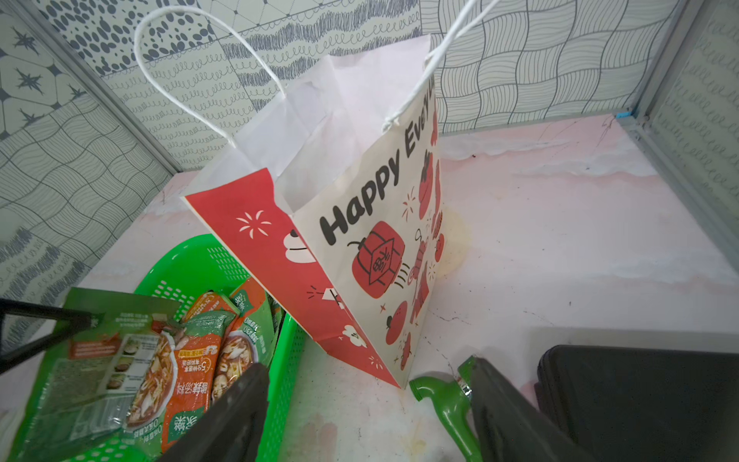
If someone accidentally deleted half the image and the packet seen at (173, 397) survived, which half went, left or right? Format: JSON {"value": "right"}
Does a leftward nudge carry the packet seen at (173, 397) toward the centre or away from the centre of the image? Format: JSON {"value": "away from the centre"}
